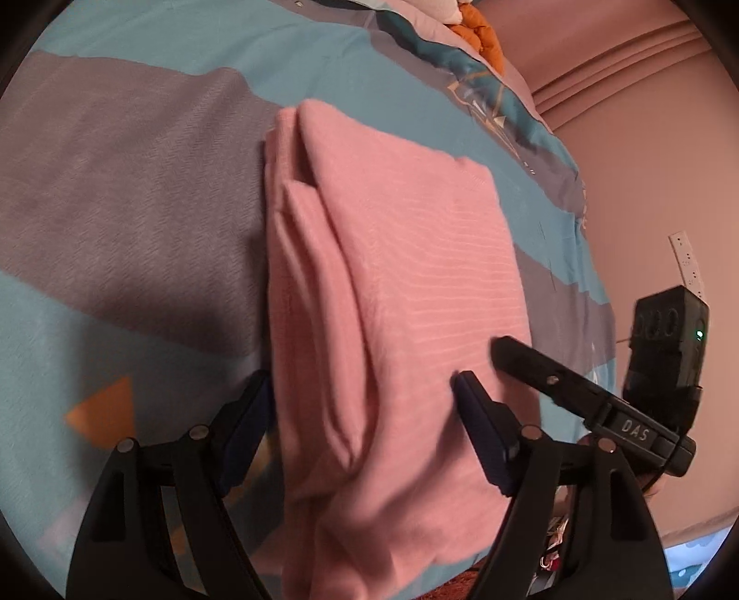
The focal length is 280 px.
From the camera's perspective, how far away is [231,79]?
5.11 inches

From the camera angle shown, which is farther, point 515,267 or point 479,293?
point 515,267

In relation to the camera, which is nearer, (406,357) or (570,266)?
(406,357)

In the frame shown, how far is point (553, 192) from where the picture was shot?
0.570 m

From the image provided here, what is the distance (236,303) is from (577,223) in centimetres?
82.3

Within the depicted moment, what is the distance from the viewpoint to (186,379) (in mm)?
88

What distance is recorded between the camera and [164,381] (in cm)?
8.2

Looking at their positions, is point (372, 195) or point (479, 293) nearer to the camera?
point (372, 195)

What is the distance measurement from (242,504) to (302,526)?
0.083 feet

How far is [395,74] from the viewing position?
280mm

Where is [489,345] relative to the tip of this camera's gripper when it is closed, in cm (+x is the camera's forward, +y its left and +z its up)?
(1.5, -6.6, 1.1)

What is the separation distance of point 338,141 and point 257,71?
0.127 m

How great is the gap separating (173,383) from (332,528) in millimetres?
78

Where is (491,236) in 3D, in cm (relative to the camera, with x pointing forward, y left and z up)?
(17.5, -8.1, 4.4)

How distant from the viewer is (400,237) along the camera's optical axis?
119 mm

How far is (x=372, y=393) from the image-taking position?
9.0 centimetres

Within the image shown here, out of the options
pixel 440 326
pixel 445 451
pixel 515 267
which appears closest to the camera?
pixel 445 451

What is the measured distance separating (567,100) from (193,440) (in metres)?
1.853

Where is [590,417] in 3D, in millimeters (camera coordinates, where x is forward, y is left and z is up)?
(95, -104, -54)

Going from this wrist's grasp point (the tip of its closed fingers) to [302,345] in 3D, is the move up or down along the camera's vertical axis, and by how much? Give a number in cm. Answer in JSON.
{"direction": "up", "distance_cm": 1.9}

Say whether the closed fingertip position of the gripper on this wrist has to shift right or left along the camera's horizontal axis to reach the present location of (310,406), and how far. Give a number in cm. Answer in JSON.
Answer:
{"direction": "left", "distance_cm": 2.0}

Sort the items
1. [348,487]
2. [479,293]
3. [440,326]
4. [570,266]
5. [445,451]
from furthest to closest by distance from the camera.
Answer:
1. [570,266]
2. [479,293]
3. [440,326]
4. [445,451]
5. [348,487]

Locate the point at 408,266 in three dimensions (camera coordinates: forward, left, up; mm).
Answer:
(117, -16, 15)

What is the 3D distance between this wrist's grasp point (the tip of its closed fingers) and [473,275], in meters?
0.078

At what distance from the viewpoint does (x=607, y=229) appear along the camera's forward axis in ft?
3.152

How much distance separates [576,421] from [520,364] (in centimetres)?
29.9

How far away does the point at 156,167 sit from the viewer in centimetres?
9.6
